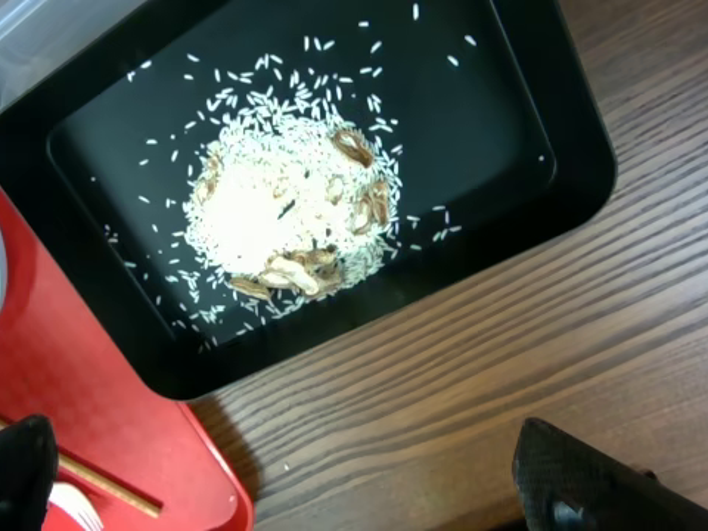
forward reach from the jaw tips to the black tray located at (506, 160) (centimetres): 18
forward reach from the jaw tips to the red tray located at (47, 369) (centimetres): 20
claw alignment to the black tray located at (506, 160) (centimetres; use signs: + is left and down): (-12, -2)
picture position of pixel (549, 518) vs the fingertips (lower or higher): lower
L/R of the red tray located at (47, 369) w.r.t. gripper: left
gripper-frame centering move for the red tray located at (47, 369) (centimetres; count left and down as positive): (17, 14)
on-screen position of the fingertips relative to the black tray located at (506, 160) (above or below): below
